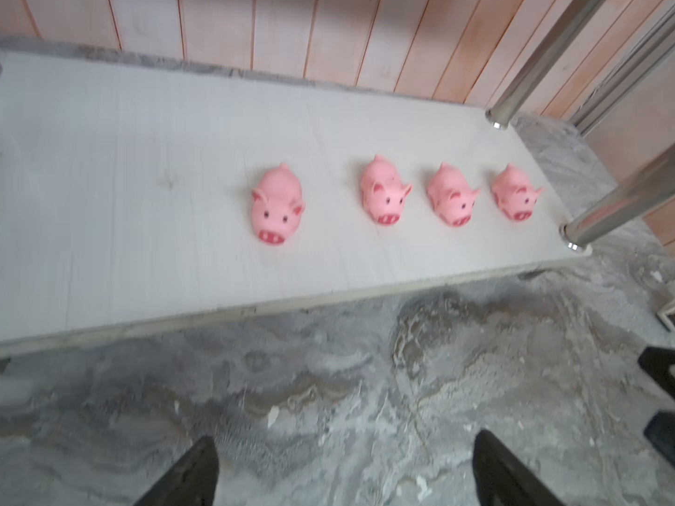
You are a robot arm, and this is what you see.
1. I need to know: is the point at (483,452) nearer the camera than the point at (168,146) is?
yes
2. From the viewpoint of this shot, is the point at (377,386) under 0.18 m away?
no
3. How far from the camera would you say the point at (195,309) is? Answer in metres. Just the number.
0.171
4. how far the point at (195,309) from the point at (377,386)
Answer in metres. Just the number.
0.147
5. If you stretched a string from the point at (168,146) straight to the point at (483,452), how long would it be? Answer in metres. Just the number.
0.238
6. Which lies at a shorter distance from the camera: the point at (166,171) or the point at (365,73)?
point at (166,171)
